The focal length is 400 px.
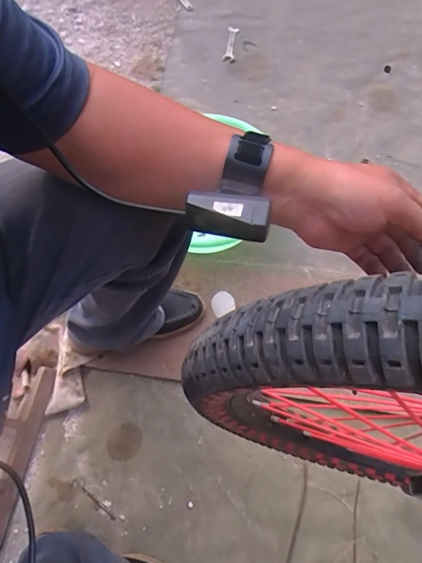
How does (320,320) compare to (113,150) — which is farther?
(113,150)

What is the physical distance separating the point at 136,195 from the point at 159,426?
0.523 m

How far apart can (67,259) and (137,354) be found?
1.362ft

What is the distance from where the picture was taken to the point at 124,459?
71.1 cm

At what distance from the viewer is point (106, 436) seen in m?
0.733

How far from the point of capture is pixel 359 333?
173 mm

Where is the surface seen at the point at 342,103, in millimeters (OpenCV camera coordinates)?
(368, -495, 1105)

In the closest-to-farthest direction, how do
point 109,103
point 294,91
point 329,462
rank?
point 109,103
point 329,462
point 294,91

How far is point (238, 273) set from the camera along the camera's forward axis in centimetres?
86.7

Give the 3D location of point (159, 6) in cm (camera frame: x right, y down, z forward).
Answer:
(-18.3, -97.3, 140.1)

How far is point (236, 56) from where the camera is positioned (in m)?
1.261

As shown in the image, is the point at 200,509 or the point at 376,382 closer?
the point at 376,382

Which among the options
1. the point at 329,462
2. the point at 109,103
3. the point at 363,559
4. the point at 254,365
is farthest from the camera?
the point at 363,559

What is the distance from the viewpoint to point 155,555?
2.113ft

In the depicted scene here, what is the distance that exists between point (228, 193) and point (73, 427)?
0.609m

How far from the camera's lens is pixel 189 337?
80.6cm

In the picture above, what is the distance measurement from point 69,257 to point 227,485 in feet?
1.643

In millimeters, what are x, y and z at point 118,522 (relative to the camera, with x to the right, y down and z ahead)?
(-156, 406, 667)

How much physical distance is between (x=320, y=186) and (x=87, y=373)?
2.045 feet

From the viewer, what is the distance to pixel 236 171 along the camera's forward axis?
0.331m

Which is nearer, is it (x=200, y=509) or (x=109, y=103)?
(x=109, y=103)

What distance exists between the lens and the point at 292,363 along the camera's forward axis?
195mm

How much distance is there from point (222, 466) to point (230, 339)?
554 millimetres
